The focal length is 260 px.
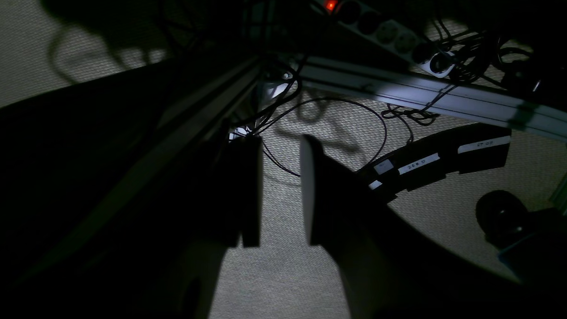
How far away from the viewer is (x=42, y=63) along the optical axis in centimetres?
56.2

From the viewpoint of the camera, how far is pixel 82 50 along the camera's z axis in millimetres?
537

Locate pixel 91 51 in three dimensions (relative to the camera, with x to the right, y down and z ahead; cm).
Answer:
(-40.8, -22.9, 53.6)

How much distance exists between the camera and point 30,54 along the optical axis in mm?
554

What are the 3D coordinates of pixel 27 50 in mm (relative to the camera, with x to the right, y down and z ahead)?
(-568, -241, 551)

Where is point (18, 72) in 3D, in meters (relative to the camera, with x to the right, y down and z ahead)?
(-0.620, -0.202, 0.580)

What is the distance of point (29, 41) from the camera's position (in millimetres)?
539

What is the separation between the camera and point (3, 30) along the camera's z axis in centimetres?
53.4

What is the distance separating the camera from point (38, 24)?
20.46 inches

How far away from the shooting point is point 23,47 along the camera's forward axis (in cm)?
54.8

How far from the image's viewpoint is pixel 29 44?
1.782 ft

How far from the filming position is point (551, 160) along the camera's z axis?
0.607 meters
